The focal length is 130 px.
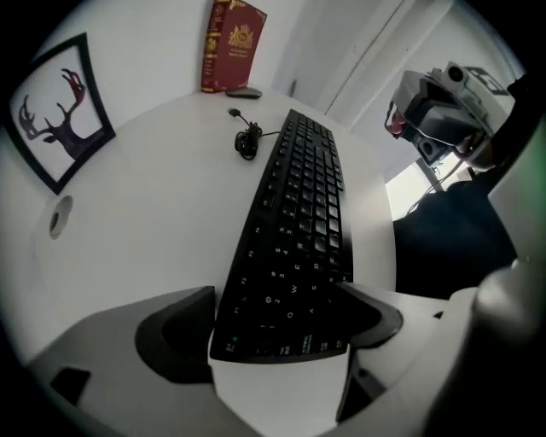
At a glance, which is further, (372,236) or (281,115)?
(281,115)

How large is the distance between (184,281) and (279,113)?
0.398 metres

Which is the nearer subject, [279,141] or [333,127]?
[279,141]

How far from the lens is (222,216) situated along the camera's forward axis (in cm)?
14.2

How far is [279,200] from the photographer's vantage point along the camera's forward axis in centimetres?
13.1

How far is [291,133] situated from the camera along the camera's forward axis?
0.612ft

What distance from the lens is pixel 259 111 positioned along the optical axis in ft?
0.858

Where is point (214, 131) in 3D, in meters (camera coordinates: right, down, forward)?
(-0.105, -0.154, 0.189)

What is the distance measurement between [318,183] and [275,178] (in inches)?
2.16

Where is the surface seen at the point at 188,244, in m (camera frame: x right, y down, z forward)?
(-0.089, 0.026, 0.118)

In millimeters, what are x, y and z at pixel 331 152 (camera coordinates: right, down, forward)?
(101, -118, 201)

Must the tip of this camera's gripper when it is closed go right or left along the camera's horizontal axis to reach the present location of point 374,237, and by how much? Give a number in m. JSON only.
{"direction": "right", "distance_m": 0.195}

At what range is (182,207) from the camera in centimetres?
12.9

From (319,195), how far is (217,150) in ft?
0.534

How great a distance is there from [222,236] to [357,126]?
1084 millimetres

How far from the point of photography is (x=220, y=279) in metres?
0.116

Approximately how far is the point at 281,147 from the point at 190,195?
13.4cm

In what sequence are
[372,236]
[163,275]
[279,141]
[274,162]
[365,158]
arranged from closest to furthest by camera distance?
[163,275] < [274,162] < [279,141] < [372,236] < [365,158]

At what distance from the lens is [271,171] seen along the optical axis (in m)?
0.141

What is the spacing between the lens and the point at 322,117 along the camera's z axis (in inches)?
15.47

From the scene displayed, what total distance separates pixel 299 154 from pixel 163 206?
18.5cm

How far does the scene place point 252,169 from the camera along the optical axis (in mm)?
183

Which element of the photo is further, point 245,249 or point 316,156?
point 316,156

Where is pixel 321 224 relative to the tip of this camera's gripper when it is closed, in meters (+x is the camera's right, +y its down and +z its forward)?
(0.042, -0.048, 0.022)

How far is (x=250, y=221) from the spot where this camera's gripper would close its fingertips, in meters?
0.060

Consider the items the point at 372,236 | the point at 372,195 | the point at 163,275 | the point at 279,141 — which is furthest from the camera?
the point at 372,195
